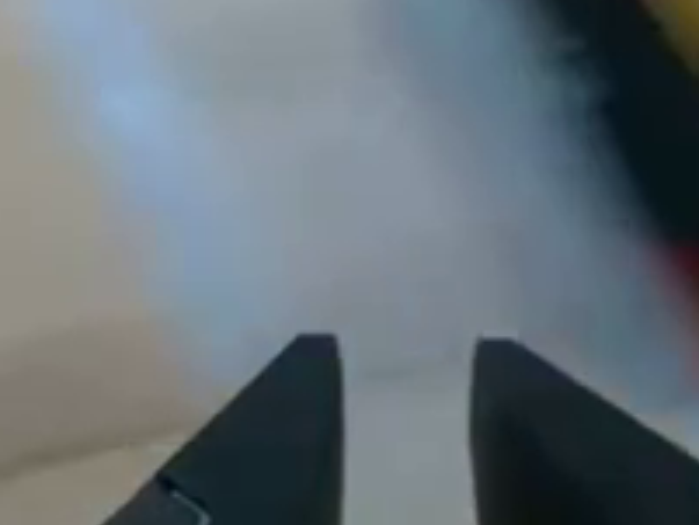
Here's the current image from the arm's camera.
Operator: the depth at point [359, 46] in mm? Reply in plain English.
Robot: 330 millimetres.
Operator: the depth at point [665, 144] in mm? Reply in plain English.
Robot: 331 millimetres.
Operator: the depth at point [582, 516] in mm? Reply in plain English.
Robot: 74 millimetres.
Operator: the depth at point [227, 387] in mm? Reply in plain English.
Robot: 298 millimetres.
